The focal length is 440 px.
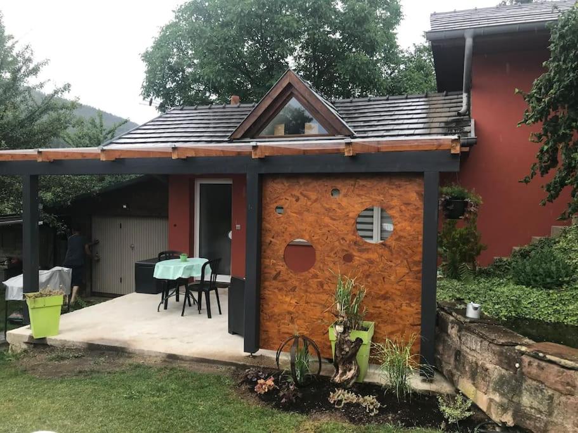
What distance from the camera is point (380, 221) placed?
8.06 meters

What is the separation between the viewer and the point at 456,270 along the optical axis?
600cm

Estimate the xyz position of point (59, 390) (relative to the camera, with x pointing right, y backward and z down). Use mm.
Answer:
(-2372, -4512, 1802)

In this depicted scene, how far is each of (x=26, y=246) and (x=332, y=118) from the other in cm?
542

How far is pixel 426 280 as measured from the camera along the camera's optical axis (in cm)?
450

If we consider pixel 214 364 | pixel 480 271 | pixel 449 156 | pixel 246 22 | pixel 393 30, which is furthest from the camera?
pixel 393 30

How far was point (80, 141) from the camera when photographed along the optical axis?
1622cm

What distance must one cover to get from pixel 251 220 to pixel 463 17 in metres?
6.24

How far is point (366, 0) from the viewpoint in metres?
16.3

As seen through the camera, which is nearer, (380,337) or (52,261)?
(380,337)

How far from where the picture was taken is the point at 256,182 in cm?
517

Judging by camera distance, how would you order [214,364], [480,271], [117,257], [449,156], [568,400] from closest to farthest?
[568,400]
[449,156]
[214,364]
[480,271]
[117,257]

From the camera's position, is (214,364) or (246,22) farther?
(246,22)

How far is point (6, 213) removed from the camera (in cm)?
1202

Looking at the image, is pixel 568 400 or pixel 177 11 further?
pixel 177 11

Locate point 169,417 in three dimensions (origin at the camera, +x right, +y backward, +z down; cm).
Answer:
(-108, -394, 181)

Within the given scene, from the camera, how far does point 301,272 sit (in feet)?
17.0

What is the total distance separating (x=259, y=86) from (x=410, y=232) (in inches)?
509

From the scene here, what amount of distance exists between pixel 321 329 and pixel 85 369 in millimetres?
2795

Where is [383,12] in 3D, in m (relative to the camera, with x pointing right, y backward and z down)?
(3.70, -17.11, -7.98)

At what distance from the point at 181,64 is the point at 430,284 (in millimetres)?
14873

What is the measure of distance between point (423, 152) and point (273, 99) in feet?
14.6

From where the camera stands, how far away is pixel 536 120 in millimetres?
4988
